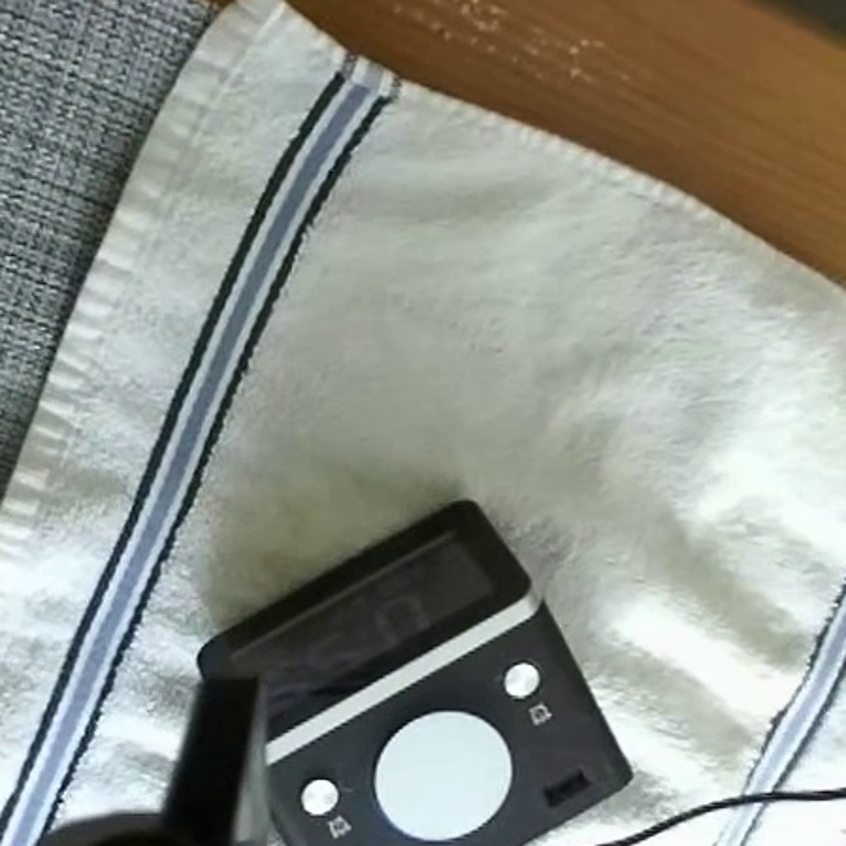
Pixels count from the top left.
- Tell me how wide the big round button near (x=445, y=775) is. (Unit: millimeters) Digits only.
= 40
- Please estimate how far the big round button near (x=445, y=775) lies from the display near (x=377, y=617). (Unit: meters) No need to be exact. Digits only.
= 0.05
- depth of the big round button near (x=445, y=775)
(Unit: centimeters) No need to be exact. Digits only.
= 40
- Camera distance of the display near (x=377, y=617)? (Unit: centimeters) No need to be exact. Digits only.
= 41
